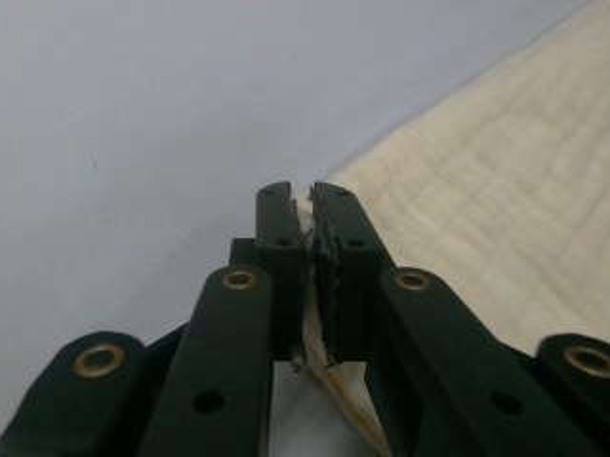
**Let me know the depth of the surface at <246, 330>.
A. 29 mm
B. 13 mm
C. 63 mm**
C

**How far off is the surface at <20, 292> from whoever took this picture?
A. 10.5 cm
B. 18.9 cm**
A

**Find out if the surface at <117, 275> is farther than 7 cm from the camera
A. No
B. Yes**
B

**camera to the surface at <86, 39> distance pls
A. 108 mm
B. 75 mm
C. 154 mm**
C

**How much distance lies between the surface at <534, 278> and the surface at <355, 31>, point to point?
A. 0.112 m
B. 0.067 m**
A

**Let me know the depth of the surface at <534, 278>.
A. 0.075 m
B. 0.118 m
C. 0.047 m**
B

